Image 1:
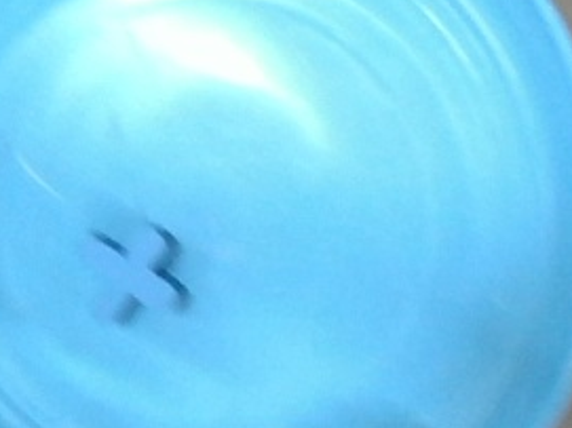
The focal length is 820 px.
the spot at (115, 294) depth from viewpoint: 223 mm
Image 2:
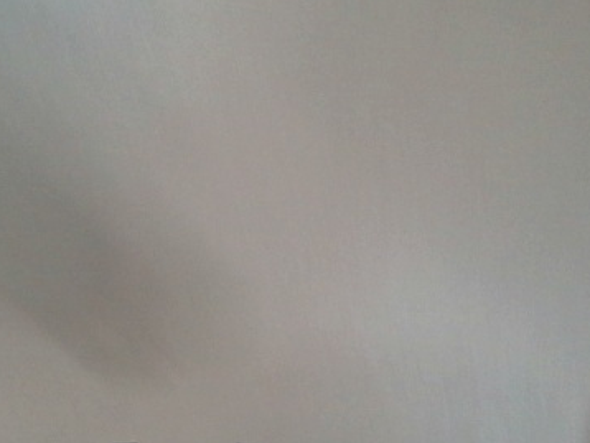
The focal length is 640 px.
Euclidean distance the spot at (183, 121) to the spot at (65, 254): 65 mm
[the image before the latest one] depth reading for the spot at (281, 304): 222 mm
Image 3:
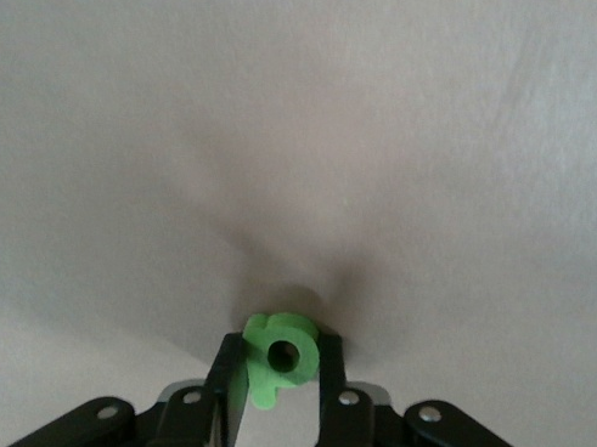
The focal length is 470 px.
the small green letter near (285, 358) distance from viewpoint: 154 mm
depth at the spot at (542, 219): 132 mm
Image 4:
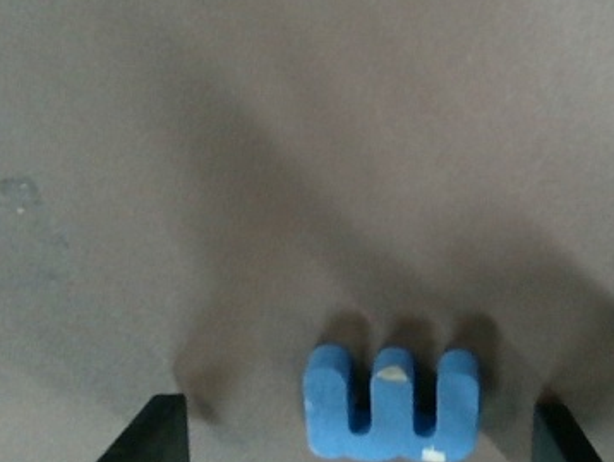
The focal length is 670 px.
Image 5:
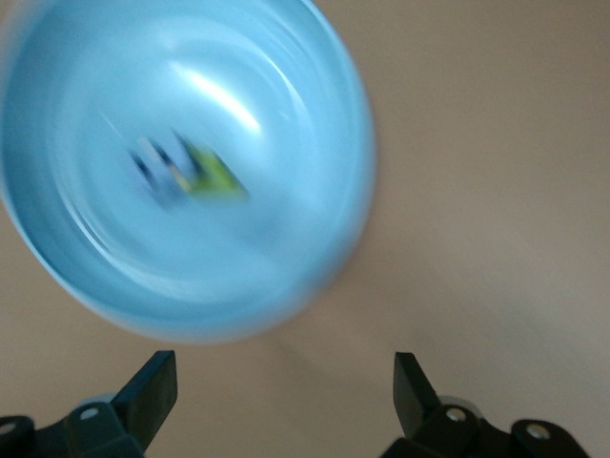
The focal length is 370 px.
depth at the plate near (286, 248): 209 mm
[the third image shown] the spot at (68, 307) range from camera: 161 mm
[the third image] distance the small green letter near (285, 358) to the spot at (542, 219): 89 mm
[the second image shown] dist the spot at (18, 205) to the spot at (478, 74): 170 mm
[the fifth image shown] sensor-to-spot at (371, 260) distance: 215 mm
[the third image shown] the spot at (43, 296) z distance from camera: 161 mm
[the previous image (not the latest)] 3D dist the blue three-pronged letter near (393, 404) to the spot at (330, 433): 16 mm
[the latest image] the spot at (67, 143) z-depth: 210 mm
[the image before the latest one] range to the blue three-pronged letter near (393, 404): 134 mm
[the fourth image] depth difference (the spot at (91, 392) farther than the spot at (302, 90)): 39 mm
